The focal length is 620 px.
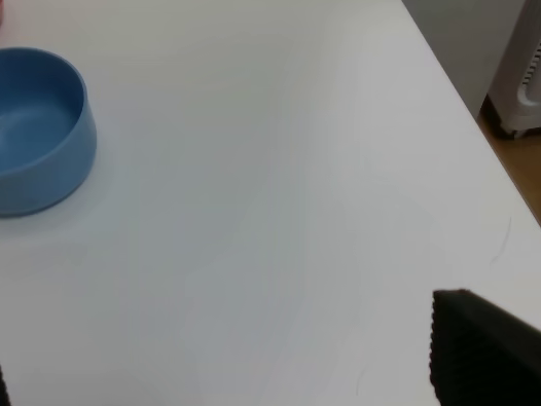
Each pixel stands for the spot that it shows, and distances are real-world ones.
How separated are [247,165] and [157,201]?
2.90 inches

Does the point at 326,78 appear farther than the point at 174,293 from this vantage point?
Yes

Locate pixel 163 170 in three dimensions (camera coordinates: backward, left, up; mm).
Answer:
(-472, 81, 25)

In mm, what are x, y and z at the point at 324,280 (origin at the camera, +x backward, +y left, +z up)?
(-414, -36, -51)

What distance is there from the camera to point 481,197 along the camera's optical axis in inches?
18.32

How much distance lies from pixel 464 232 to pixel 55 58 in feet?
1.029

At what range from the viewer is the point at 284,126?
1.663ft

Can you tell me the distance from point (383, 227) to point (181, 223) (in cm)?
14.2

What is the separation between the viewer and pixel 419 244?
436 mm

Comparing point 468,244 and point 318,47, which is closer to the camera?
point 468,244

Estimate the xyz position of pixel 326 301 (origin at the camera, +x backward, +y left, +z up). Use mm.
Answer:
(-404, -36, -64)

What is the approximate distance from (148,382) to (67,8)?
1.257 ft

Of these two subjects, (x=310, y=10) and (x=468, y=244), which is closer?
(x=468, y=244)

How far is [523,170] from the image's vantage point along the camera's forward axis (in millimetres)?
1481

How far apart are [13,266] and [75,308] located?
2.16 inches

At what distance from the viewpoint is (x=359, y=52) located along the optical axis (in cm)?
56.7

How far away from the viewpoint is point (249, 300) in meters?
0.402

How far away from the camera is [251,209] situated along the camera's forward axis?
17.69 inches

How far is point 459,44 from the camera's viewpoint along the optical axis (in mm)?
1134

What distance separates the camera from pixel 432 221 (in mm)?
450

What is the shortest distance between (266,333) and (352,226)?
0.104m
